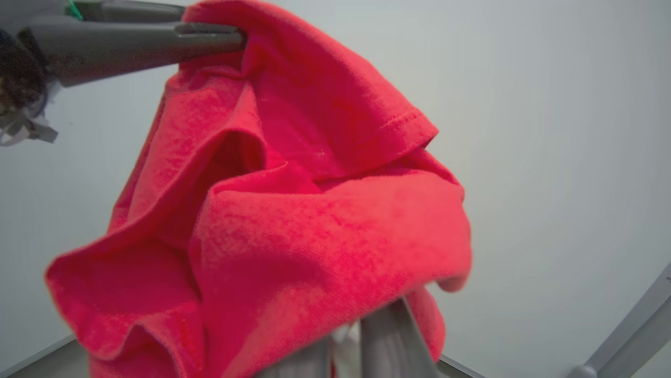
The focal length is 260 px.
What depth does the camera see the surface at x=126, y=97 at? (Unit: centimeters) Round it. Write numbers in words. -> Forty-six centimetres
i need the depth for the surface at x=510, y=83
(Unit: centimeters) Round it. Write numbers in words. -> Forty-four centimetres
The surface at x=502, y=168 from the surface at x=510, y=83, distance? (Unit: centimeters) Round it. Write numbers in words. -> Fifteen centimetres
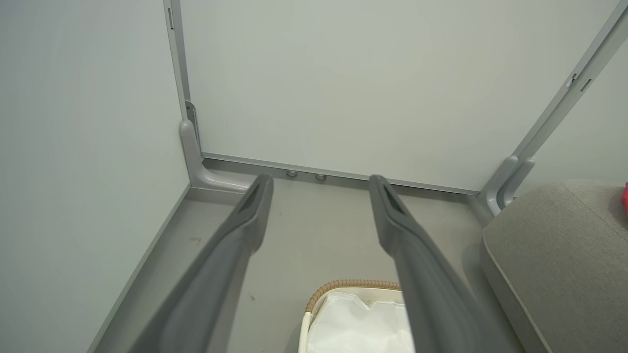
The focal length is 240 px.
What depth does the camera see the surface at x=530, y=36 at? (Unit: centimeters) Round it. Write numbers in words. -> Fifty-three centimetres
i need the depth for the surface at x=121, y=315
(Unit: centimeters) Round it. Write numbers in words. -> Forty-three centimetres
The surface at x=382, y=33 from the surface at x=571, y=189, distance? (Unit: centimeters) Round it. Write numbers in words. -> Fifty-one centimetres
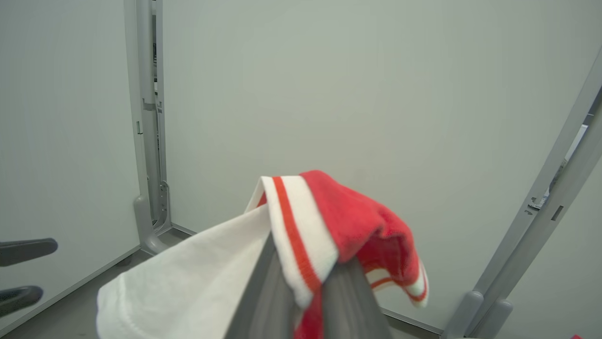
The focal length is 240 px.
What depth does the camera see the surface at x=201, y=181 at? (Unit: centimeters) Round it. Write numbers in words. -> Seventy-five centimetres
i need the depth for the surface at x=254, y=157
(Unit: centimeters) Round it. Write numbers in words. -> Sixty-six centimetres
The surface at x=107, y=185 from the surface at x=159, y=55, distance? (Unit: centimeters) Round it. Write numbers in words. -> Thirty-eight centimetres
